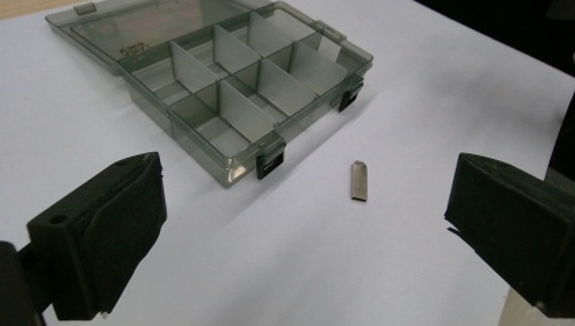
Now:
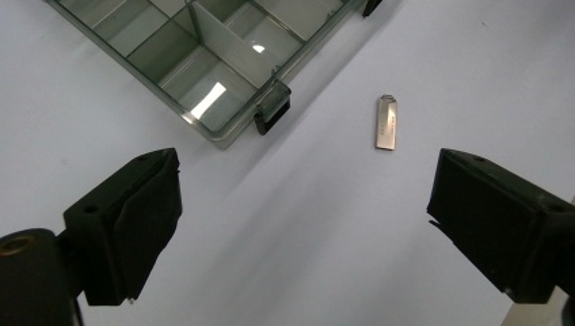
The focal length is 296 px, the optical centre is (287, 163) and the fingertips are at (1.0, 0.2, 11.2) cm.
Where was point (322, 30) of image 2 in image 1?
[310, 105]
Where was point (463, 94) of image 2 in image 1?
[417, 167]
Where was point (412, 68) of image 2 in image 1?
[377, 147]
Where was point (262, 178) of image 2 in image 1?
[257, 214]
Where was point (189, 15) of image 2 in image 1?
[215, 90]
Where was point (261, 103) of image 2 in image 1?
[263, 145]
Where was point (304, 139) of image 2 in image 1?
[294, 187]
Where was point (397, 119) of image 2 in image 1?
[368, 179]
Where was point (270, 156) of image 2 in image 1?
[265, 198]
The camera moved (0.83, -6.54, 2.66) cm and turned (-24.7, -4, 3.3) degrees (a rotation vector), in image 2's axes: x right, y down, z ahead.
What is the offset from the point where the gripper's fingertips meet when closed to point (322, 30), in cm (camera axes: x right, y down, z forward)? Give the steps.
In image 1: (310, 105)
Lens distortion: small
Corrected for the turn = (310, 105) rotated by (24.7, 4, -3.3) degrees = (330, -54)
Disparity in y = -54 - 30 = -84 px
Pixels from centre = -54 - 163 = -217 px
Depth = (focal length · move down - pixels from centre · move ahead) / disparity = (296 · (-6.54) - (-217) · 2.66) / (-84) = (-1935.84 - (-577.22)) / (-84) = -1358.62 / (-84) = 16.2 cm
Right of the camera = (x - centre x) · depth / focal length = (322 - 287) · 16.2 / 296 = 1.9 cm
Down from the camera = (y - centre y) · depth / focal length = (30 - 163) · 16.2 / 296 = -7.3 cm
From the fingertips = (right, down, depth) - fingertips = (1.9, -7.3, 16.2) - (1.0, 0.2, 11.2) = (0.9, -7.5, 5.0) cm
Between the fingers? no
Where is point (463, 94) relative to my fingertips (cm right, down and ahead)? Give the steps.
In image 1: (417, 167)
Lens distortion: small
Corrected for the turn = (417, 167) rotated by (24.7, 4, -3.3) degrees = (454, 20)
Disparity in y = 20 - 94 = -74 px
Pixels from centre = 20 - 163 = -143 px
Depth = (focal length · move down - pixels from centre · move ahead) / disparity = (296 · (-6.54) - (-143) · 2.66) / (-74) = (-1935.84 - (-380.38)) / (-74) = -1555.46 / (-74) = 21.0 cm
Right of the camera ≈ 12.6 cm
Down from the camera ≈ -5.0 cm
From the fingertips = (right, down, depth) - fingertips = (12.6, -5.0, 21.0) - (1.0, 0.2, 11.2) = (11.6, -5.2, 9.8) cm
Between the fingers? no
